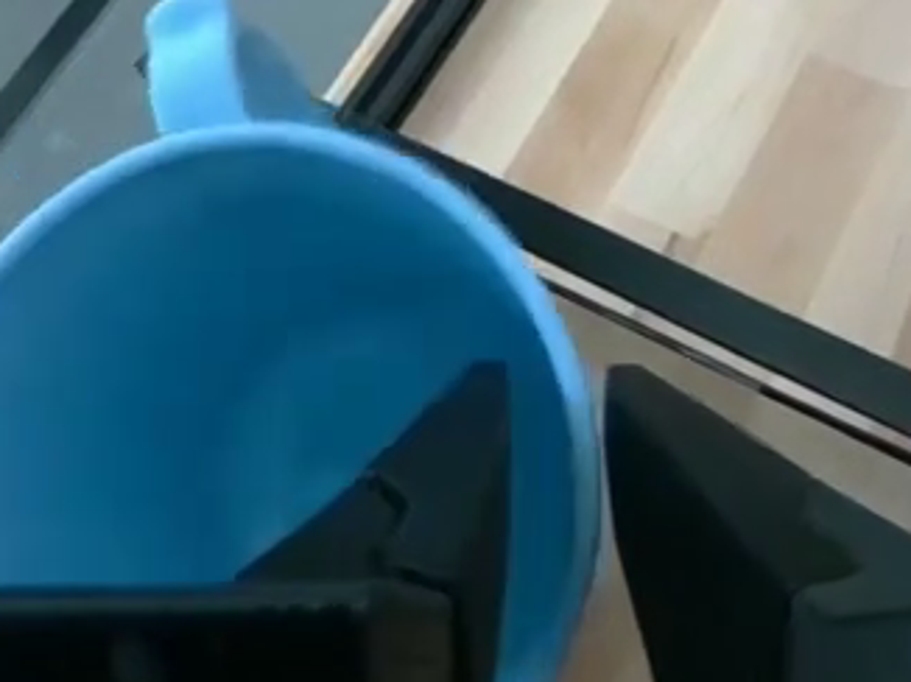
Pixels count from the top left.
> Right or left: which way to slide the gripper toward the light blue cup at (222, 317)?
Pretty sure it's left.
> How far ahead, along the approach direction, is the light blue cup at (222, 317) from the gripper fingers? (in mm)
About 41 millimeters.
